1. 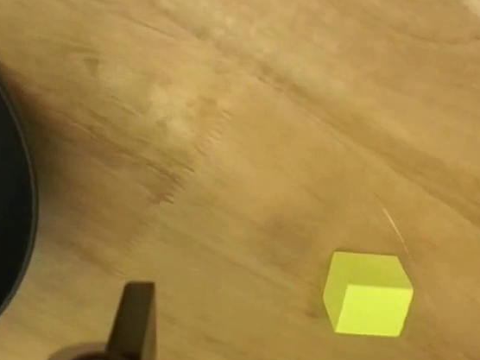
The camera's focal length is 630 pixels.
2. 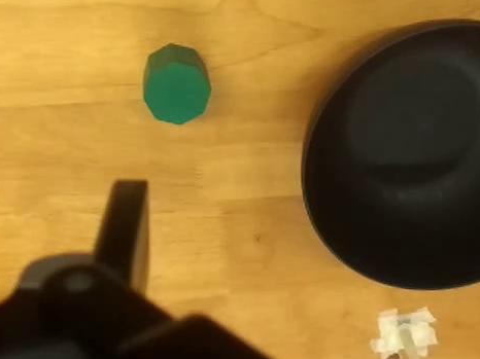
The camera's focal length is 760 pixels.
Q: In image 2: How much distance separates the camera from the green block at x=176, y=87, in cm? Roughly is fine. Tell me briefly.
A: 43 centimetres, roughly.
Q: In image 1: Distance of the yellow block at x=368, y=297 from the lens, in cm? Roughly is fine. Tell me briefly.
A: The depth is 31 centimetres.
